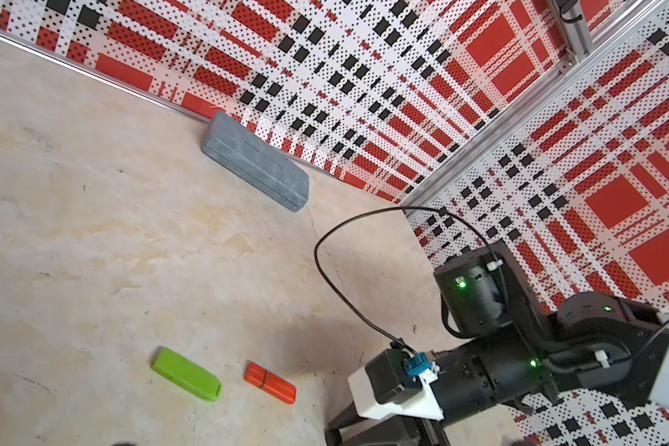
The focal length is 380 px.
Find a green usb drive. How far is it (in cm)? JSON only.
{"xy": [172, 366], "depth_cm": 30.8}
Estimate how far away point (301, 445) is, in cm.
35.8
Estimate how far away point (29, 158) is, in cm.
33.3
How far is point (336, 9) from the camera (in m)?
0.54
